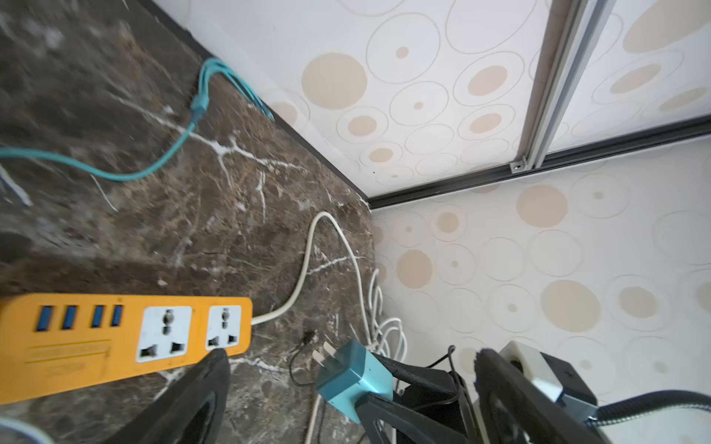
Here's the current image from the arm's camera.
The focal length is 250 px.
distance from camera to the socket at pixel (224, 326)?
8.8 in
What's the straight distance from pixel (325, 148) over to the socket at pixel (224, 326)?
15.7 in
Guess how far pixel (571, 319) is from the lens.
21.7 in
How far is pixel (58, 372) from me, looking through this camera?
5.3 in
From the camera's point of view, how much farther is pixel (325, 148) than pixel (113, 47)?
13.2 in
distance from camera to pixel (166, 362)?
7.1 in
